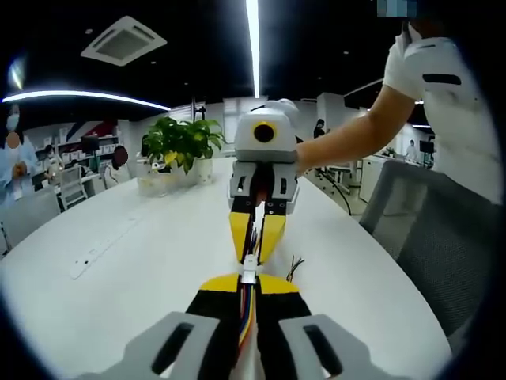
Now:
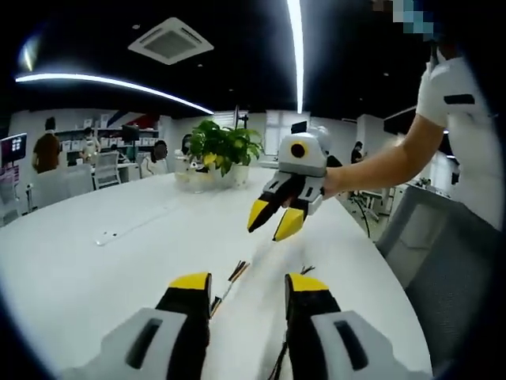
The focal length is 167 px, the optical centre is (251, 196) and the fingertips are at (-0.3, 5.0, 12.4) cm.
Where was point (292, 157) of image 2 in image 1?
[258, 142]
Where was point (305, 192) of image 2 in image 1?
[279, 187]
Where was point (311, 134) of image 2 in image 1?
[278, 110]
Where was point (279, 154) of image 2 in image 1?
[237, 139]
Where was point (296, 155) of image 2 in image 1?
[263, 139]
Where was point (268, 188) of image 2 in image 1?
[236, 187]
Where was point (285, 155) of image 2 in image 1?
[249, 141]
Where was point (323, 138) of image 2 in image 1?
[292, 112]
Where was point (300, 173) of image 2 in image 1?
[266, 161]
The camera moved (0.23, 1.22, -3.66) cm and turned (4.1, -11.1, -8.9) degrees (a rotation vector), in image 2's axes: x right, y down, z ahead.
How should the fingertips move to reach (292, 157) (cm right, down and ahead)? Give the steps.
In image 1: (258, 142)
Lens distortion: too large to triangulate
Estimated depth ≈ 25.4 cm
Right of the camera ≈ 6.6 cm
Down from the camera ≈ -6.3 cm
From the fingertips = (right, down, depth) - fingertips = (6.6, -6.3, 25.4) - (-0.3, 5.0, 12.4) = (6.9, -11.3, 13.0) cm
Is that point where the fingertips would close? no
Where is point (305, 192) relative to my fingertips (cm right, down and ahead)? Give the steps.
In image 1: (279, 187)
Lens distortion: too large to triangulate
Estimated depth ≈ 23.1 cm
Right of the camera ≈ 7.8 cm
Down from the camera ≈ -0.6 cm
From the fingertips = (right, down, depth) - fingertips = (7.8, -0.6, 23.1) - (-0.3, 5.0, 12.4) = (8.1, -5.6, 10.7) cm
Is that point where the fingertips would close? no
